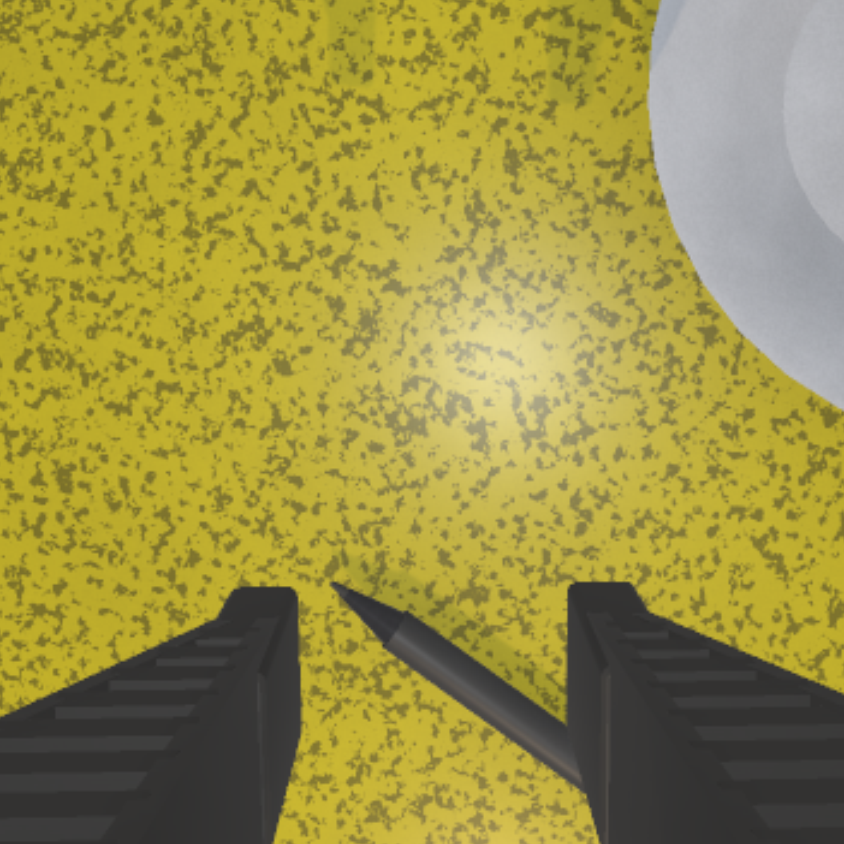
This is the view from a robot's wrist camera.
- what in-plane offset gets the end effector aligned with the pen in the wrist cam view
(1) right by 0.008 m, then down by 0.043 m (2) right by 0.008 m, then up by 0.043 m
- 1
- Can you confirm the jaws are lined up with the surface at 364,256 to within 0.04 m?
(1) Yes (2) No
- 2
- Where do I need to move, side to side and up and down, to be pointing at the surface at 409,68?
(1) left by 0.005 m, then up by 0.092 m (2) left by 0.005 m, then down by 0.092 m
- 1
- Give the along-axis distance from the fingertip plane to the pen.
(1) 0.069 m (2) 0.148 m (3) 0.032 m (4) 0.316 m
- 1
- Project the fingertip-to-surface at 364,256 vector onto the approach axis: how long is it?
(1) 0.153 m (2) 0.271 m (3) 0.048 m (4) 0.086 m
- 4
- How deep is the surface at 409,68 relative to the fingertips, in the gripper's pointing direction?
(1) 0.087 m (2) 0.123 m (3) 0.174 m
- 1
